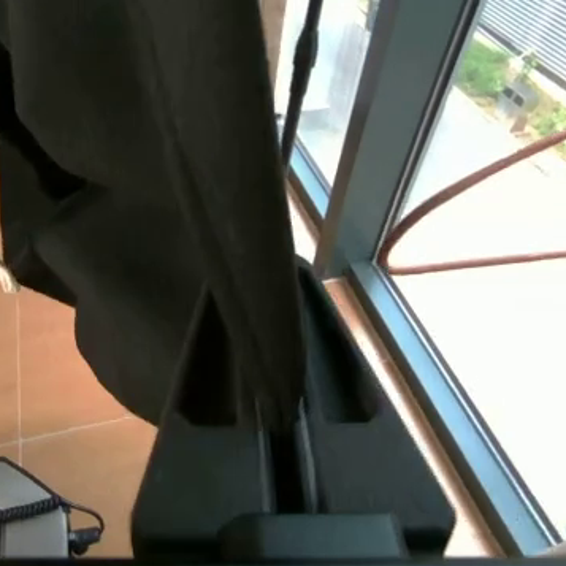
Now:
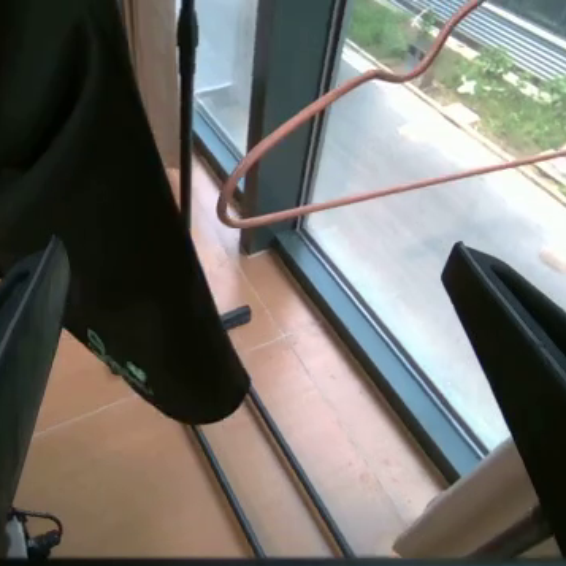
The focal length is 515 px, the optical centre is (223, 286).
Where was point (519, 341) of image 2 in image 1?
on the gripper
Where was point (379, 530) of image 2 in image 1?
out of view
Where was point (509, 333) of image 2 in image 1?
on the gripper
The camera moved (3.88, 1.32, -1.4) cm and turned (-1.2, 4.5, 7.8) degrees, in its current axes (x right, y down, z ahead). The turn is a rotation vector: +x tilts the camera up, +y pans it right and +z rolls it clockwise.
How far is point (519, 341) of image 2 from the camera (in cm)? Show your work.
Match in image 1: it moves with the camera, so can't triangulate
Depth ≈ 11.5 cm
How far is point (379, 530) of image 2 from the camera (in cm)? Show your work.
Match in image 1: out of view, so can't triangulate
Depth ≈ 112.9 cm
